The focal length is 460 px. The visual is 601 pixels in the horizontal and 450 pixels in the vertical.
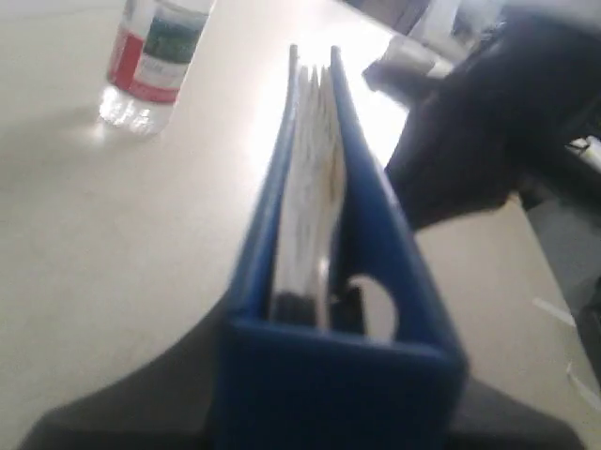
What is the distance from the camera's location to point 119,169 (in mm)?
364

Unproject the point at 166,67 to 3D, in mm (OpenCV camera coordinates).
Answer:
(-106, -110, 373)

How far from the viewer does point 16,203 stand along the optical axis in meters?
0.296

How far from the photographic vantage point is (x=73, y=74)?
43.5 centimetres

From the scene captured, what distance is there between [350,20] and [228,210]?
3.270ft

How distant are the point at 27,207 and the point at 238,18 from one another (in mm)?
602

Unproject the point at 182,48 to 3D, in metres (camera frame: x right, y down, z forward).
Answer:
(-0.092, -0.124, 0.368)

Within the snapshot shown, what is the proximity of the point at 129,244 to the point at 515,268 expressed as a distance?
17.36 inches

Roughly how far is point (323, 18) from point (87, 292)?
38.71 inches

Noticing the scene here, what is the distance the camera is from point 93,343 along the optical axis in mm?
249

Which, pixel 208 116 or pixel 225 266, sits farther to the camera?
pixel 208 116

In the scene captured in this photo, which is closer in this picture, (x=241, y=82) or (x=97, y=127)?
(x=97, y=127)

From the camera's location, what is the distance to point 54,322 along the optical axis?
24.8cm

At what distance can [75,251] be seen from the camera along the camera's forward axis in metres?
0.288

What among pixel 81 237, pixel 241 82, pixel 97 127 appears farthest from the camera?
pixel 241 82

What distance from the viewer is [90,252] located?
292mm

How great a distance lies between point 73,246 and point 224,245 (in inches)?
4.11

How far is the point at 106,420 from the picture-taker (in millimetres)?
52

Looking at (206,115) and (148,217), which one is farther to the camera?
(206,115)

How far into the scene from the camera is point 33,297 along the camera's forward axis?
25.3 cm

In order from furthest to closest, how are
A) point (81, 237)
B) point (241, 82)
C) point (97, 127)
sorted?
point (241, 82) > point (97, 127) > point (81, 237)

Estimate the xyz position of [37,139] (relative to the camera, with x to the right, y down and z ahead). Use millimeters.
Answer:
(-196, -49, 349)

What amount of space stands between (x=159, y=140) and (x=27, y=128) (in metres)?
0.103
